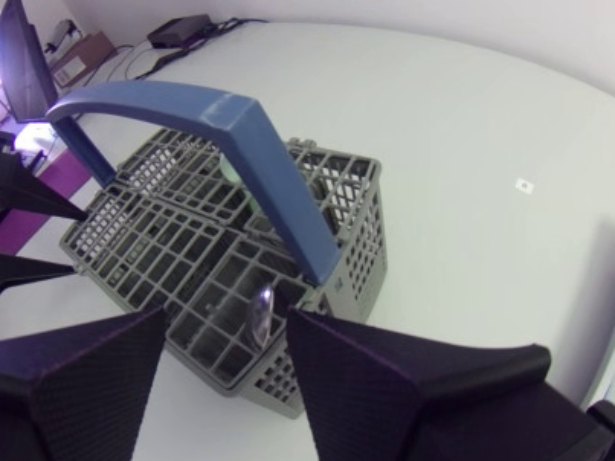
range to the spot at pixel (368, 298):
10.0 in
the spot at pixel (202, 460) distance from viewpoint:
8.6 in
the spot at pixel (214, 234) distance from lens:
7.9 in
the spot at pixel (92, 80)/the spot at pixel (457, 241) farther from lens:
the spot at pixel (92, 80)
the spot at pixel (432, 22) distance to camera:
19.5 in
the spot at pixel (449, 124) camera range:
14.6 in
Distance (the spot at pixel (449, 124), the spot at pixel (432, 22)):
10.6 in
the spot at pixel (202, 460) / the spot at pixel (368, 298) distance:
7.1 in
